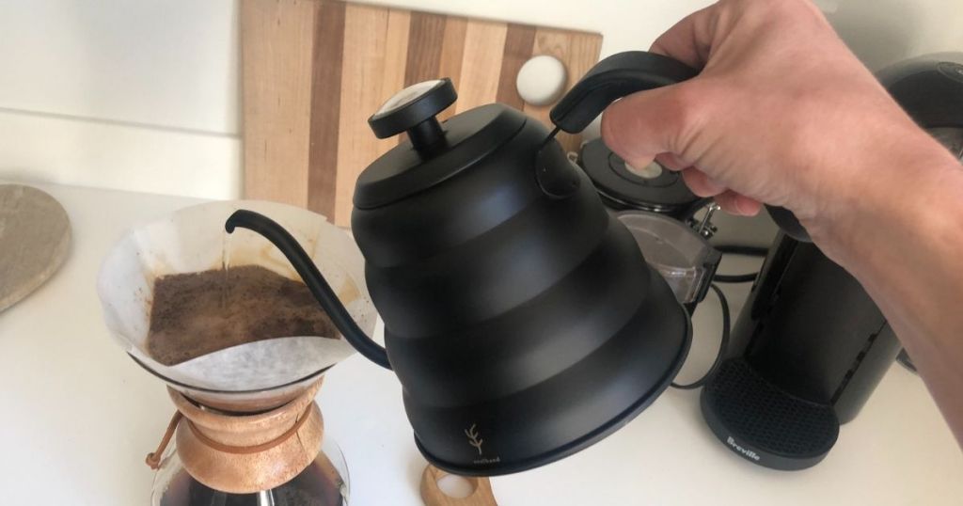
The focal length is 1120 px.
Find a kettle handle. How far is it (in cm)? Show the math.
Location: (632, 82)
Endpoints: (590, 72), (811, 240)
Span in the image = √((811 - 590)² + (240 - 72)²) = 278 px
Real span ≈ 13.7 cm
Depth = focal length × real span / span in the image = 1120 × 13.7 / 278 = 55.2 cm
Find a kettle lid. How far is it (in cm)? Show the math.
Location: (430, 142)
Endpoints: (355, 188), (505, 105)
Span in the image = √((505 - 355)² + (188 - 105)²) = 171 px
Real span ≈ 8.4 cm
Depth = focal length × real span / span in the image = 1120 × 8.4 / 171 = 55.0 cm
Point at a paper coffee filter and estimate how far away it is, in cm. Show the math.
Location: (234, 250)
Endpoints: (97, 281), (370, 303)
Span in the image = √((370 - 97)² + (303 - 281)²) = 274 px
Real span ≈ 18.1 cm
Depth = focal length × real span / span in the image = 1120 × 18.1 / 274 = 74.0 cm
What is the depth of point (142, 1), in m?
0.918
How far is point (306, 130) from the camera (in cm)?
96.1
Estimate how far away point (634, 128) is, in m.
0.566
